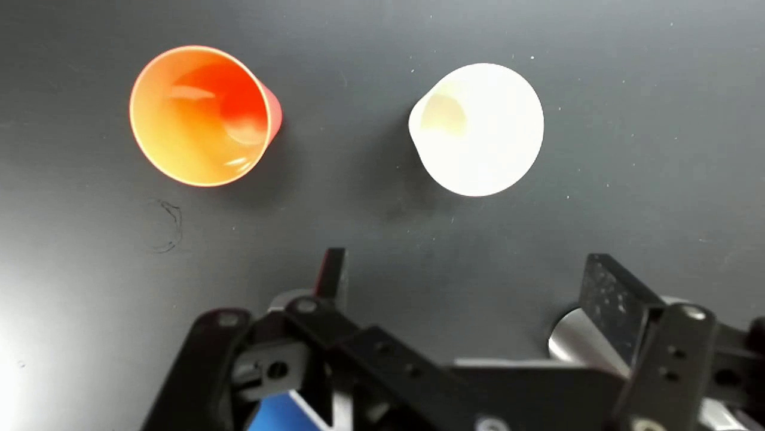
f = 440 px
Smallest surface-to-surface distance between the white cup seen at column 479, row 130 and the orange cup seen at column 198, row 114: 0.119 metres
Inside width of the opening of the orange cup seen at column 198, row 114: 0.082 metres
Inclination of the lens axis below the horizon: 76°
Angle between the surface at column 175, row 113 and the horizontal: 88°
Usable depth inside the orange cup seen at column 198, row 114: 0.144 metres
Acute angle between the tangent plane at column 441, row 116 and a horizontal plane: 2°
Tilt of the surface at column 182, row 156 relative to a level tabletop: 87°
